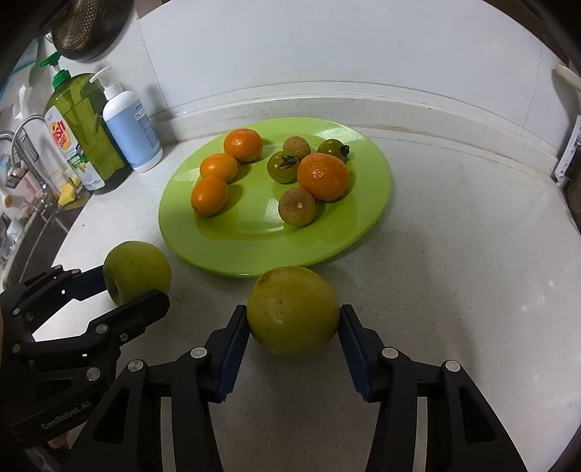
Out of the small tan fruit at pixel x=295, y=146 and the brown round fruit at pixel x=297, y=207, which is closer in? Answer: The brown round fruit.
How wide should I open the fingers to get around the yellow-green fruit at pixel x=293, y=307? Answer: Roughly 44 mm.
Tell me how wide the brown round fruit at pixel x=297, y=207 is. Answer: Roughly 27 mm.
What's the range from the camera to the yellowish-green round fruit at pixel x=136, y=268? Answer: Roughly 107 mm.
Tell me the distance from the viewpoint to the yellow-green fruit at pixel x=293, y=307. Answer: Roughly 95 mm.
